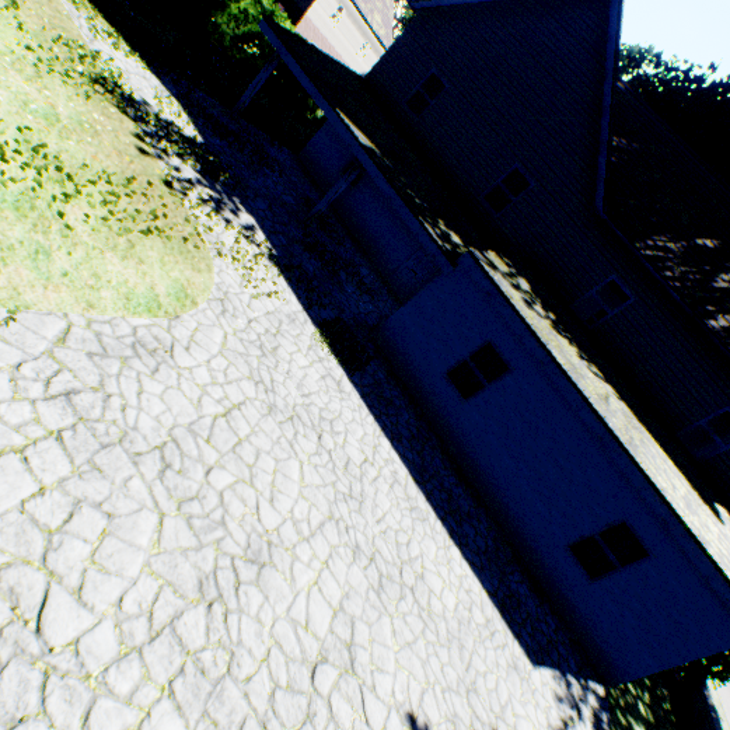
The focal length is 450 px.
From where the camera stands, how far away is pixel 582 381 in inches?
420

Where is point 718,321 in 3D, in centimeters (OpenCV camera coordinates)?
(1033, -125, 1337)

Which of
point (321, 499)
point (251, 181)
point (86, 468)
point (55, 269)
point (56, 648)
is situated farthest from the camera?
point (251, 181)

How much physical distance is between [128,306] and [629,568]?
36.9 ft

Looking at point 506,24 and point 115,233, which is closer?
point 115,233

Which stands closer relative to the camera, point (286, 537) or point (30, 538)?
point (30, 538)

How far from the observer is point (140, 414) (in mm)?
5137

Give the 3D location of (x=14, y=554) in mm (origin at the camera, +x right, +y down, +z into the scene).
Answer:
(-2749, 1486, 3432)

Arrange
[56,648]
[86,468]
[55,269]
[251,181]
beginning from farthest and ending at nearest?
1. [251,181]
2. [55,269]
3. [86,468]
4. [56,648]

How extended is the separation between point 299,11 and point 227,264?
38990mm

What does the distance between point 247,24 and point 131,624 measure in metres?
25.4

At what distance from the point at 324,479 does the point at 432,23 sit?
17729 millimetres

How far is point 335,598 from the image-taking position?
18.5ft

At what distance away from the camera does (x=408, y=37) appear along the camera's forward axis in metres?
17.3

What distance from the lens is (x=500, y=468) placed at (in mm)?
11191

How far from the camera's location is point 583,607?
1042cm

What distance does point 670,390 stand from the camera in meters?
13.8

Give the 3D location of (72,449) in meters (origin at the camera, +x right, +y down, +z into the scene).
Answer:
(-2.85, 0.82, 4.28)

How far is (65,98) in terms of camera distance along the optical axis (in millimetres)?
8139

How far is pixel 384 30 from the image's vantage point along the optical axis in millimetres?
43362

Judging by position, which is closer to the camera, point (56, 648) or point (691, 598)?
point (56, 648)

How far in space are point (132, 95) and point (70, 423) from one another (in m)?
9.20

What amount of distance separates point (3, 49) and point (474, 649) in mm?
12719
